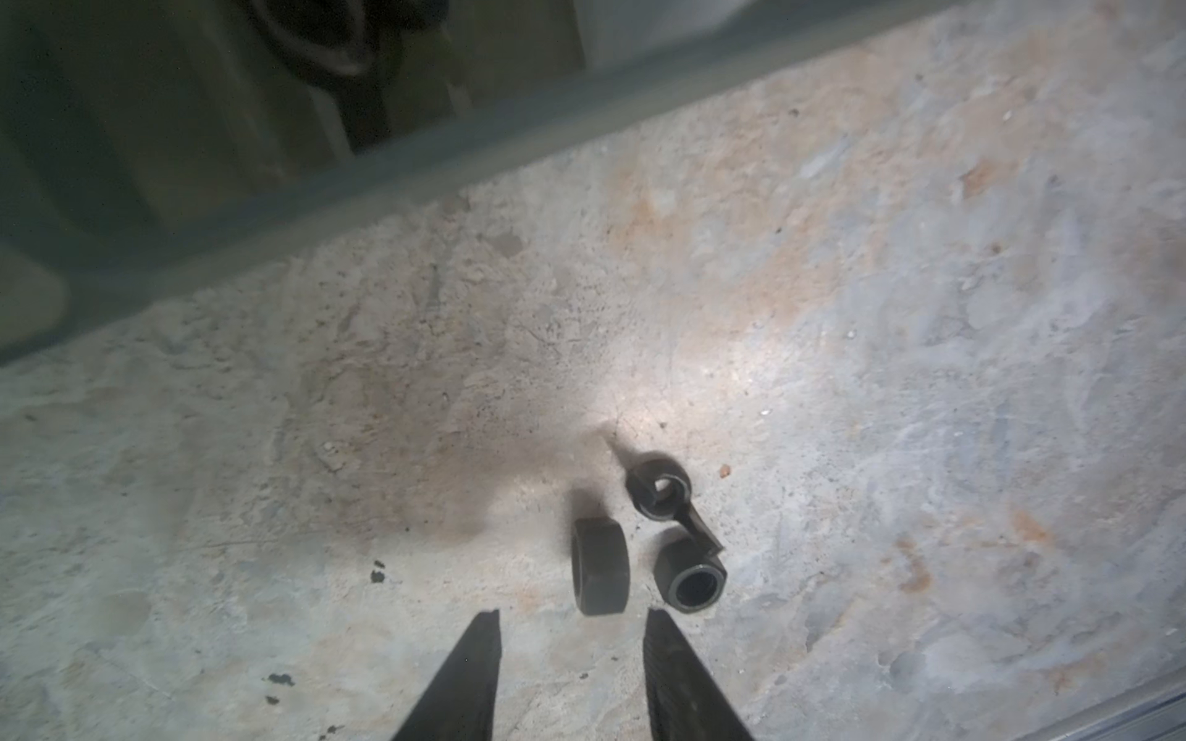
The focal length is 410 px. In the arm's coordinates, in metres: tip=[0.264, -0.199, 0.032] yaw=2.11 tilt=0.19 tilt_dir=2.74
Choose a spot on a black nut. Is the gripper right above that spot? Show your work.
Black nut: pixel (689, 572)
Spot straight below the gripper: (555, 550)
Gap right in the image ≈ 0.036 m
Gap up in the image ≈ -0.004 m
Image right, in the arm's axes = (cos(yaw), sin(yaw)) = (cos(2.11), sin(2.11)) = (-0.513, 0.858)
Image up, in the arm's axes = (-sin(yaw), cos(yaw)) = (-0.858, -0.513)
Move = gap right × image right + gap up × image up = 0.036 × (-0.513, 0.858) + (-0.004) × (-0.858, -0.513) = (-0.015, 0.033) m
New position = tip + move = (0.264, -0.199) + (-0.015, 0.033) = (0.249, -0.166) m
Distance to move = √((-0.015)² + 0.033²) = 0.036 m
Lined up (within 0.02 m)? 0.036 ≥ 0.02, so no
